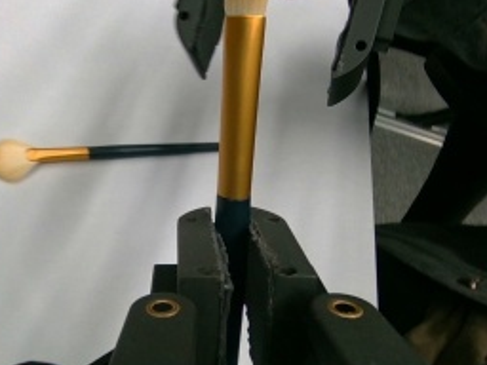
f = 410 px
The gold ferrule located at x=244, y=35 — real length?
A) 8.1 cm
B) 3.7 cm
B) 3.7 cm
